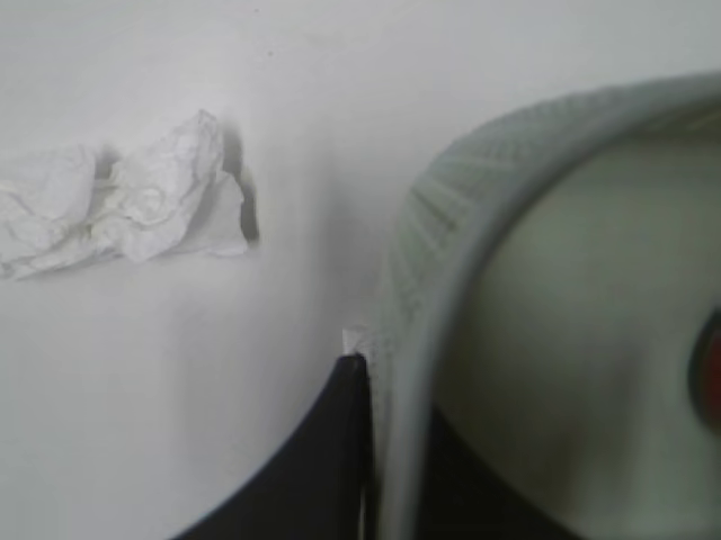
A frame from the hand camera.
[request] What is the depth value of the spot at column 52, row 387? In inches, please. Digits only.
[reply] 7.3
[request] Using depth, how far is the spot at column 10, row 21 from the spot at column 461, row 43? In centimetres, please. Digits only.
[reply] 14.2
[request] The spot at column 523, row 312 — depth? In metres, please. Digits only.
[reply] 0.163
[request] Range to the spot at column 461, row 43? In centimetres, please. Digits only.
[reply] 18.9
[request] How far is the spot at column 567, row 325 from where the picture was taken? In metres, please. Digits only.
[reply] 0.165
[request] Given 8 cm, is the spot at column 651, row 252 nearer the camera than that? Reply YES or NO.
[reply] NO
